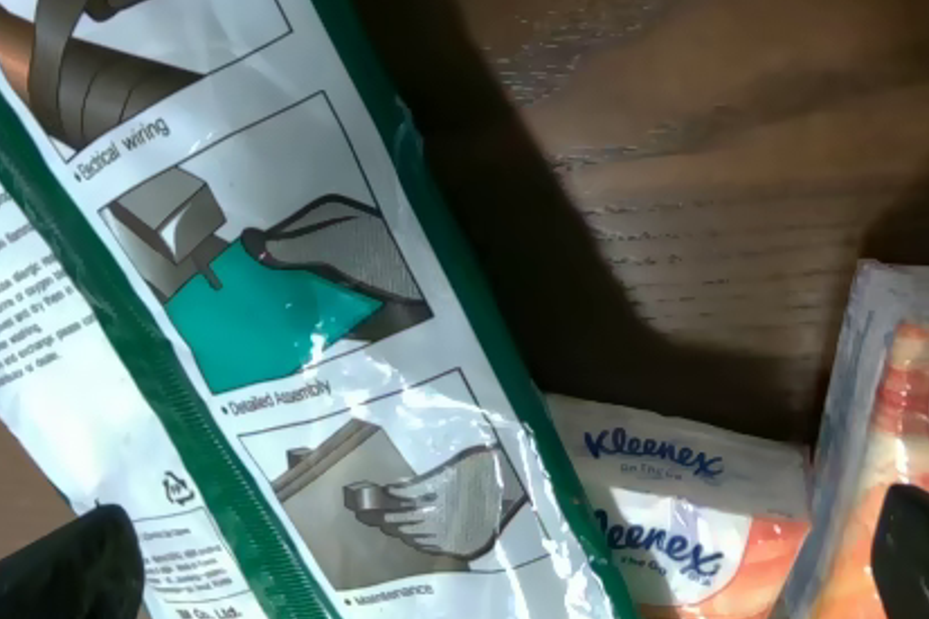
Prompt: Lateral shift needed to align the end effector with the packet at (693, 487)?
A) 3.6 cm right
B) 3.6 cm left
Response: A) 3.6 cm right

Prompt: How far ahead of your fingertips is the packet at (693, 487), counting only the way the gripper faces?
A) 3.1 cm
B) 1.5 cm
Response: A) 3.1 cm

